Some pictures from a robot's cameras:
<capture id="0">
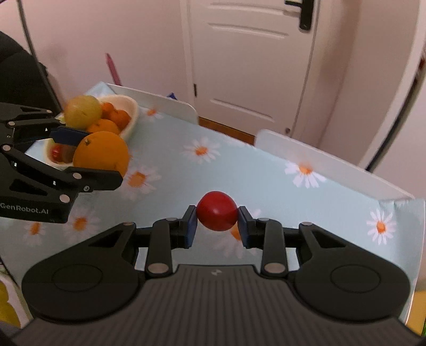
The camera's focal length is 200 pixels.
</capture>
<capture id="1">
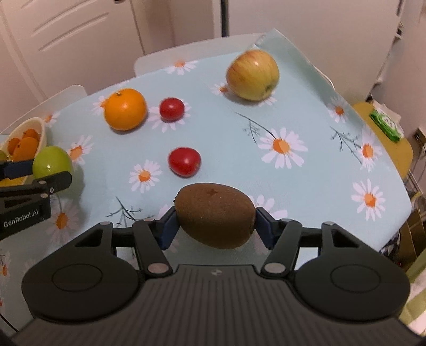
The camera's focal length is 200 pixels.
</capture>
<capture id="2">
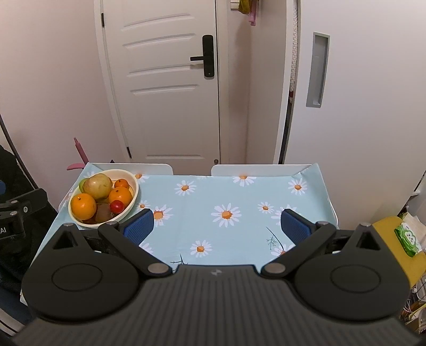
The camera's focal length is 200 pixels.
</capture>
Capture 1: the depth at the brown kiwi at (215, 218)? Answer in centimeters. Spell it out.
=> twelve centimetres
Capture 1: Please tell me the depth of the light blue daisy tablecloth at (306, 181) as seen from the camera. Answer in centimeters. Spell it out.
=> twenty centimetres
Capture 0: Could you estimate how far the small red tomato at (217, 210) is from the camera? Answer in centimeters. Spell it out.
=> thirteen centimetres
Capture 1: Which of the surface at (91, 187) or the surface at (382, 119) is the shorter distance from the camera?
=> the surface at (91, 187)
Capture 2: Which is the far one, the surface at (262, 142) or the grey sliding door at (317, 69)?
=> the surface at (262, 142)
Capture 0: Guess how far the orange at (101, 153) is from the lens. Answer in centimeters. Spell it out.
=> fifteen centimetres
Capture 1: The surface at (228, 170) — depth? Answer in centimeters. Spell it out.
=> twenty-one centimetres
